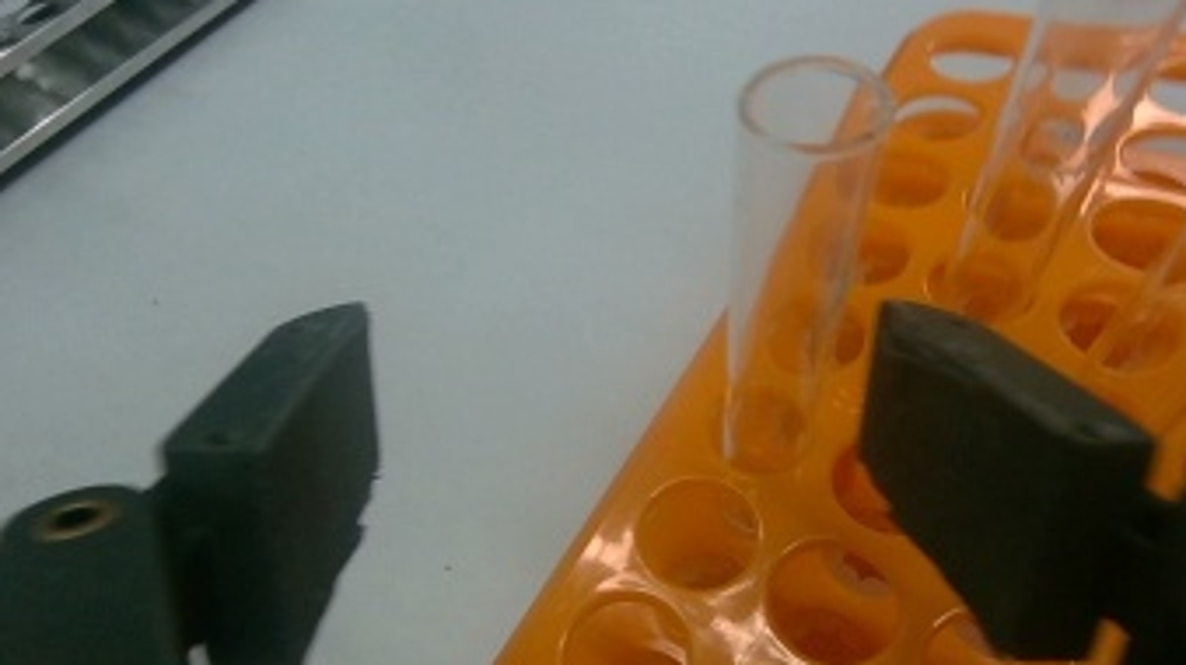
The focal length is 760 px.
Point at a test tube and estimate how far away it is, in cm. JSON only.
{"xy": [816, 106], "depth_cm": 7.7}
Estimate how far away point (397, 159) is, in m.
0.284
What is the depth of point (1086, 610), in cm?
6.9
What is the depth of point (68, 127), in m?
0.350
